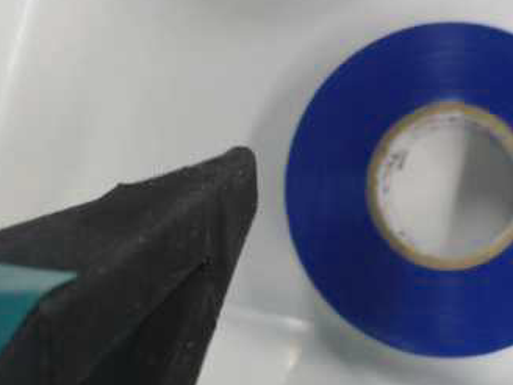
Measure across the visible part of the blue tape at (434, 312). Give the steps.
Real size ≈ 7.5 cm
Edges: (448, 24), (448, 356)
Apparent size = 356 - 24 = 332 px
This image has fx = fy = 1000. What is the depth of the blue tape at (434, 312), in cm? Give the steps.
Distance from the camera = focal length * real size / apparent size = 1000 * 7.5 / 332 = 22.6 cm
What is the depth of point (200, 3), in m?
0.257
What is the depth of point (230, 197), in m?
0.153
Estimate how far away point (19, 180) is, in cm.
25.5
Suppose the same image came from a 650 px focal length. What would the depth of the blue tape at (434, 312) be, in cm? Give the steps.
Distance from the camera = focal length * real size / apparent size = 650 * 7.5 / 332 = 14.7 cm
